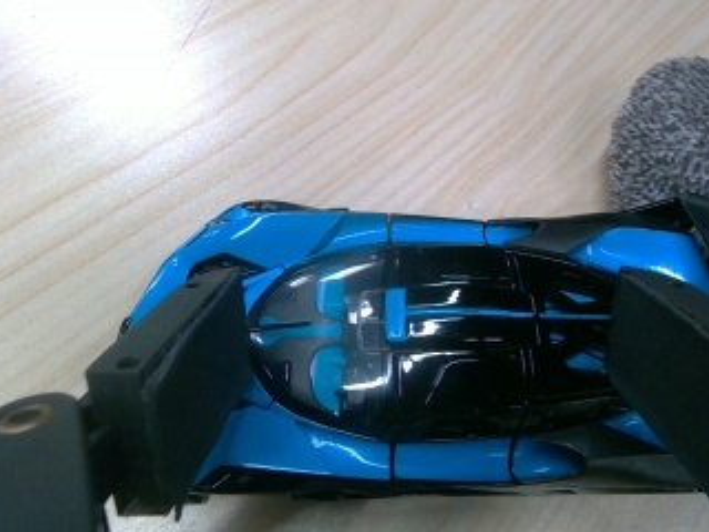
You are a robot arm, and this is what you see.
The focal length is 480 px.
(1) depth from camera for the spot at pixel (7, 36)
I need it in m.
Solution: Roughly 0.181m.
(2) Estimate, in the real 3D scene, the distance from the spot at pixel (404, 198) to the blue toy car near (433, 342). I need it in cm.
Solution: Around 6.9cm, point to point.
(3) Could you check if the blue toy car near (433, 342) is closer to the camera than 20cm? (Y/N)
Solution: Y.
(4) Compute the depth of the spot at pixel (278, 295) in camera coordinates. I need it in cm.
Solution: Looks like 11.0cm.
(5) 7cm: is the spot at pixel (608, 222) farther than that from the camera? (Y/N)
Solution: Y.
